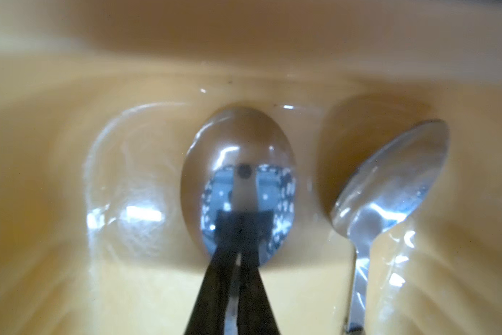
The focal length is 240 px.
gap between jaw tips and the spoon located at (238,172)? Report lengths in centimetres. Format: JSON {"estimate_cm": 3.9}
